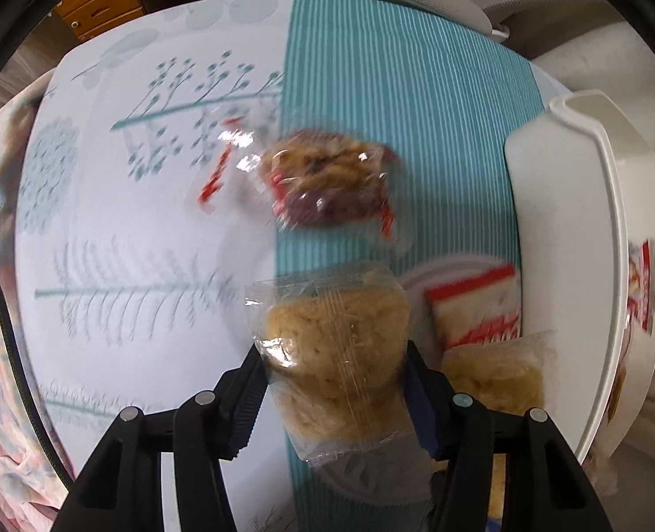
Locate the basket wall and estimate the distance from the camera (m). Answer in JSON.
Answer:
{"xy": [553, 253], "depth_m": 0.122}

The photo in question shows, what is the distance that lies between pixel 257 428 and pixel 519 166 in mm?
231

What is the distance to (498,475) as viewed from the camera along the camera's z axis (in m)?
0.07

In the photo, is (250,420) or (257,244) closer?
(250,420)

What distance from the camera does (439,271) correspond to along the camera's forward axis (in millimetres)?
147

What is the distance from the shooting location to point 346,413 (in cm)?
10.2

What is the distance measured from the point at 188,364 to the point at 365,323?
0.10m

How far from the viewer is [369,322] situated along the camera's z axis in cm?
10.0

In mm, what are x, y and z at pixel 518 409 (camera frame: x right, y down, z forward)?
(75, 56, 76)

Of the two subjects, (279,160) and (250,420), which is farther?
(279,160)

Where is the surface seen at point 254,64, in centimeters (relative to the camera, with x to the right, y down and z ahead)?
(-4.3, -12.0, 12.5)

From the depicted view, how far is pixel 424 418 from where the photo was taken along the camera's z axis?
2.96 inches

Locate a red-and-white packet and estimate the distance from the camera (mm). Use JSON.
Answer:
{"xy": [478, 306], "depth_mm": 142}

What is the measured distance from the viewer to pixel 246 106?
0.13 m

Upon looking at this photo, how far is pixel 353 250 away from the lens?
0.454 feet

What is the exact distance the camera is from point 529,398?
7.5 cm

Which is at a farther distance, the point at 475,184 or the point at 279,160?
the point at 475,184

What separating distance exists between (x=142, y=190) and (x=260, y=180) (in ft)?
0.22

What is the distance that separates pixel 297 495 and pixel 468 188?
236 mm
